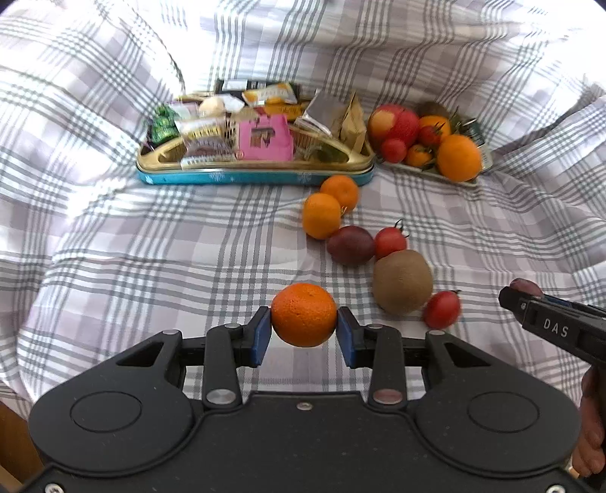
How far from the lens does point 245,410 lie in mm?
55

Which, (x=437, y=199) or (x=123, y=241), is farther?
(x=437, y=199)

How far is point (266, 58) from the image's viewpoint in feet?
1.270

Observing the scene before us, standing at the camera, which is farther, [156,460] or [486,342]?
[486,342]

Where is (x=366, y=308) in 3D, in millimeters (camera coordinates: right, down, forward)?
(54, 53, 238)

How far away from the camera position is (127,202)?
0.278m

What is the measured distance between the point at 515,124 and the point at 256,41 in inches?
18.51

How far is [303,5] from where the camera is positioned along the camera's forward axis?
11.93 inches

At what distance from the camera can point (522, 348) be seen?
0.721 feet

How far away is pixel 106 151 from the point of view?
28.3 centimetres

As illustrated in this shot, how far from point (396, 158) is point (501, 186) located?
237 mm

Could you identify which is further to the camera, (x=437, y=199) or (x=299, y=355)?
(x=437, y=199)

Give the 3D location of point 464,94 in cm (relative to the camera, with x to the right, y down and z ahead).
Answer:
(28.1, -26.9, 38.5)

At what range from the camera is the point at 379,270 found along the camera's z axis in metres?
0.231

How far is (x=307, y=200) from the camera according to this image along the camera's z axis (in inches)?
10.41

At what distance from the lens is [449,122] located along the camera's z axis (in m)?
0.371

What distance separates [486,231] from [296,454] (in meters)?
0.379

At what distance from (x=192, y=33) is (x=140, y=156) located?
0.236 m

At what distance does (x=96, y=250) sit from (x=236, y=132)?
0.208 m

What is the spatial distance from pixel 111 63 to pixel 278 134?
269mm

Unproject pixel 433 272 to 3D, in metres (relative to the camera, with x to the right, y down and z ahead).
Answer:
(0.134, 0.026, 0.271)

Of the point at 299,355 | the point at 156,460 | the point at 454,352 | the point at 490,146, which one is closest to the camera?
the point at 156,460

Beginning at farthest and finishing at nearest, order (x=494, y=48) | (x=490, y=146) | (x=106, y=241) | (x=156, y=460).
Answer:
(x=490, y=146) > (x=494, y=48) > (x=106, y=241) > (x=156, y=460)
